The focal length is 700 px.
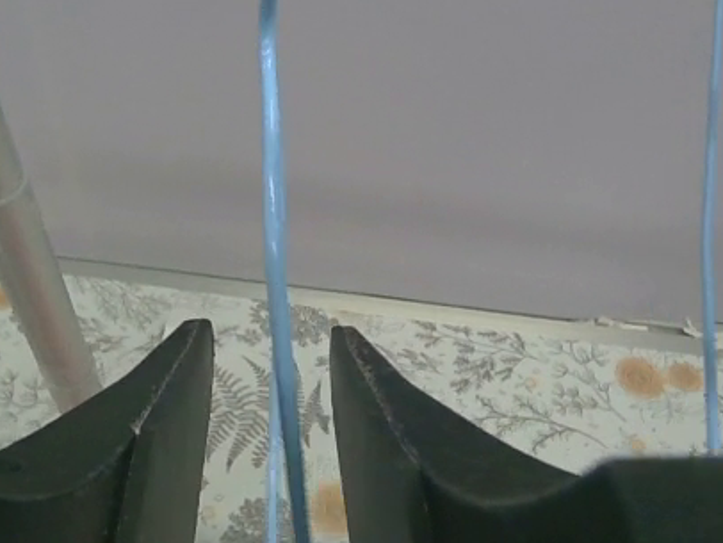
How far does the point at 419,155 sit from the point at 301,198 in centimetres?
10.6

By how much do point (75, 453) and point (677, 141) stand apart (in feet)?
1.709

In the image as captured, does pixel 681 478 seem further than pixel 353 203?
No

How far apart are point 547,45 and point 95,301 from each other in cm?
43.3

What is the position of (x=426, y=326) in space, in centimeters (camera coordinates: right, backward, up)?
(5.7, -64.7, -5.0)

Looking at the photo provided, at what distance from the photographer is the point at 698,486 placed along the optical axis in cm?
3.6

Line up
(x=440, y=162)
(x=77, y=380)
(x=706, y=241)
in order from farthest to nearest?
(x=706, y=241), (x=440, y=162), (x=77, y=380)

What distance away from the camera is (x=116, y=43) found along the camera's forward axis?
469 mm

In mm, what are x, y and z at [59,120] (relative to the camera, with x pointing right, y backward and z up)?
(-239, -526, 120)

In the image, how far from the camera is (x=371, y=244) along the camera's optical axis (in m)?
0.623

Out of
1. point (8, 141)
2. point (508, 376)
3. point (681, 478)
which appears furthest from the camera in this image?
point (508, 376)

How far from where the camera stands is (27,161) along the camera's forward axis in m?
0.565

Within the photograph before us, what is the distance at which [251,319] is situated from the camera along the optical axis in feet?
2.062

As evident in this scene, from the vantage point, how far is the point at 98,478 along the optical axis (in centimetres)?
6.9

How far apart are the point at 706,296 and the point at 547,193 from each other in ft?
0.597

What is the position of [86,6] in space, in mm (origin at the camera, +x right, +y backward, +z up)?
(-185, -447, 179)

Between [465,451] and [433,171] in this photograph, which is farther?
[433,171]

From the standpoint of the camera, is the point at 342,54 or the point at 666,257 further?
the point at 666,257

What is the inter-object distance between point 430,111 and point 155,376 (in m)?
0.429

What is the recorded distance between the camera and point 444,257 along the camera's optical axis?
2.072ft

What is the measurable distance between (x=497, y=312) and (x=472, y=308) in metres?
0.024

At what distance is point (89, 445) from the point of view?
7.9 cm

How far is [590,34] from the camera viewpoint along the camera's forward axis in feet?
1.485
